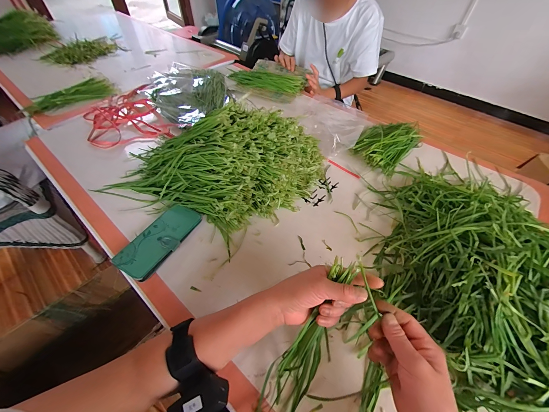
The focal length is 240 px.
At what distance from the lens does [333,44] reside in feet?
3.115

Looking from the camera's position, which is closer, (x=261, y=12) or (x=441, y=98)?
(x=261, y=12)

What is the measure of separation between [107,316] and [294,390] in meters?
0.907

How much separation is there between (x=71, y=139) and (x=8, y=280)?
2.895 feet

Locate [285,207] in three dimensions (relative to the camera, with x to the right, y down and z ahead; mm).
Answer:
(23, 3, 512)

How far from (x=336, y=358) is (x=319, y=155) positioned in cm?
40.3

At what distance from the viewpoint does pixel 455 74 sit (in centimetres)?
211.3

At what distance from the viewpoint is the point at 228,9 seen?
1.488 meters

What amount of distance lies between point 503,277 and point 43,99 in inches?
44.52

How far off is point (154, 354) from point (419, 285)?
15.69 inches

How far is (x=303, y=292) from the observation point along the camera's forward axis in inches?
11.45

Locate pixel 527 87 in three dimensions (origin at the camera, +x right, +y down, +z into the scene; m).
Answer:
(2.039, -0.957, 1.920)

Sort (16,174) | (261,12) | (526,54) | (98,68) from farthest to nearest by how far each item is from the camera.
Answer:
(526,54)
(261,12)
(98,68)
(16,174)

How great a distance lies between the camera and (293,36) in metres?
1.025

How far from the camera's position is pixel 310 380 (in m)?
0.327

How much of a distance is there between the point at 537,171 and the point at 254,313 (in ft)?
5.811

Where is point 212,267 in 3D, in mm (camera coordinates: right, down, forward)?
(-112, 111, 429)

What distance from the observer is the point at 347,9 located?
2.887 ft

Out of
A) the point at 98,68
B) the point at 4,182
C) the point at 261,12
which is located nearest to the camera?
the point at 4,182

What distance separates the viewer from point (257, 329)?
30.0 cm

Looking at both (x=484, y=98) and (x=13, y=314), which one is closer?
(x=13, y=314)

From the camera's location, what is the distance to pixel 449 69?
2.102 m

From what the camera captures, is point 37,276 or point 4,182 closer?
point 4,182
